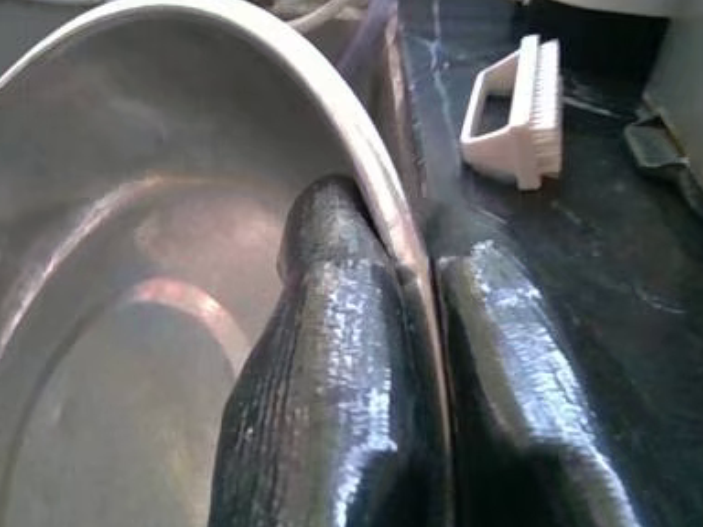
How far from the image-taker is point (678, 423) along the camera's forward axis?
0.183 m

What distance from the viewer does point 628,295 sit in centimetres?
21.9

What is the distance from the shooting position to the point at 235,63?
0.420 feet

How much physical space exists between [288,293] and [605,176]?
22.4cm

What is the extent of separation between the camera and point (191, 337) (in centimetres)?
15.5

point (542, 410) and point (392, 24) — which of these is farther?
point (392, 24)

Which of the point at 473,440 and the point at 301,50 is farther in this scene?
the point at 301,50

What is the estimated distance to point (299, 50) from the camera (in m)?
0.104

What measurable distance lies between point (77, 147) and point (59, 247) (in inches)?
1.25

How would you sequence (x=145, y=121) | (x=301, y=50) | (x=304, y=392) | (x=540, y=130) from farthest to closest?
(x=540, y=130)
(x=145, y=121)
(x=301, y=50)
(x=304, y=392)

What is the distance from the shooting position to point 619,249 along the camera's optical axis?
0.235 m

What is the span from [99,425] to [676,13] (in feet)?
0.882

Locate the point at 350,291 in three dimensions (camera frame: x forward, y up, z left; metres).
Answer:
(0.069, -0.003, 0.000)

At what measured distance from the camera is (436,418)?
0.069 meters

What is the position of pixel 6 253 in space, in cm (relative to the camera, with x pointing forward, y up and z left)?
(19.4, 0.3, 9.4)

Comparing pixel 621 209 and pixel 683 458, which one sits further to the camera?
pixel 621 209

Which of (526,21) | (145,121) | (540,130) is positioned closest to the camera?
(145,121)

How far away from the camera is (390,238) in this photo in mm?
80

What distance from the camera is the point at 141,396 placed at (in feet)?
0.531

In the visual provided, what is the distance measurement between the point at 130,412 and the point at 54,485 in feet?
0.103

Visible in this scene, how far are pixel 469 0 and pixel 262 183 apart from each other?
0.294m

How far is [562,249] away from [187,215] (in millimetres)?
124

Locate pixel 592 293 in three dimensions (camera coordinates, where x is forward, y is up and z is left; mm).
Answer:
(218, -8, -70)
